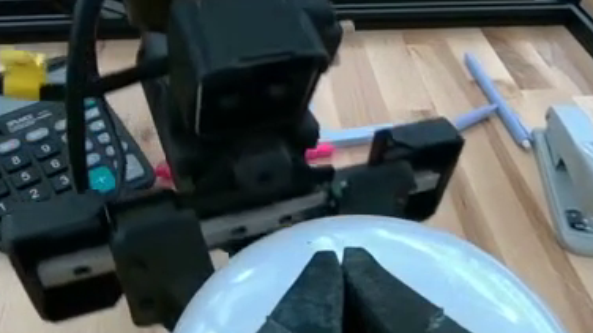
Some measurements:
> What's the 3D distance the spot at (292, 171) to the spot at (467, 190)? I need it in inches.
It comes to 6.9 in.
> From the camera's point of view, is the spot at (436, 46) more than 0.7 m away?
no
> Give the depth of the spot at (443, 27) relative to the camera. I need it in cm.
It's about 43.3 cm away.
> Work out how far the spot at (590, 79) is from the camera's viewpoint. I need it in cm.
Roughly 39.5 cm from the viewpoint.
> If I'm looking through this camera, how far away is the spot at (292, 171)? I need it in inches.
Depth: 7.2 in.
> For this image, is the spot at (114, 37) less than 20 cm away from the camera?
no
